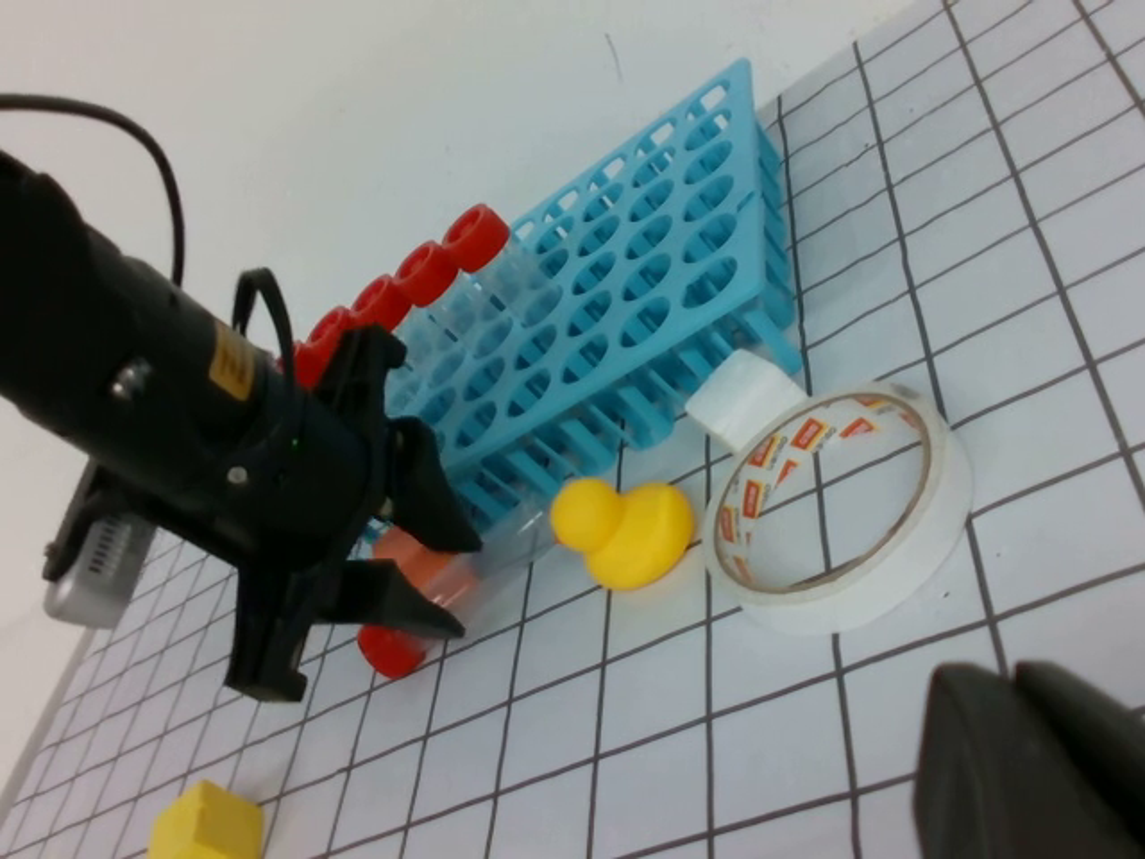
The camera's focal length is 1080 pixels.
If you listed the objects in the order a Hebrew reader scans a line, which comes first, the yellow cube at pixel (208, 824) or the tape roll? Format: JSON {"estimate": "the tape roll"}
Which side of the image centre has room free of the tape roll, left or right? Format: JSON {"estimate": "left"}
If the yellow cube at pixel (208, 824) were moved to the other side of the duck, which way would it travel in the picture, left or right? Format: JSON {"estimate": "right"}
